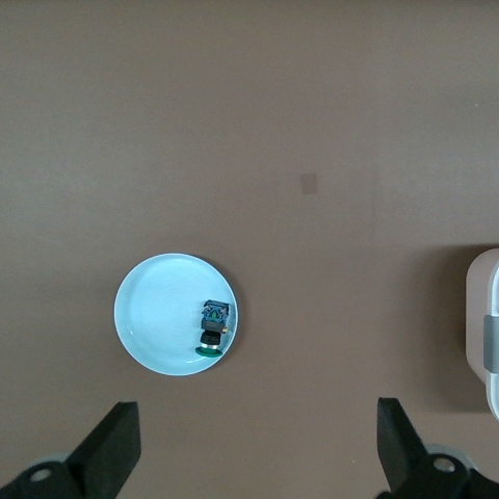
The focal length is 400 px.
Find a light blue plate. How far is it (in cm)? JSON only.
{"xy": [163, 293], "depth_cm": 60.9}
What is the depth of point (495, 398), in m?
0.461
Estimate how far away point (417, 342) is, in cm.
60.6
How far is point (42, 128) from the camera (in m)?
0.594
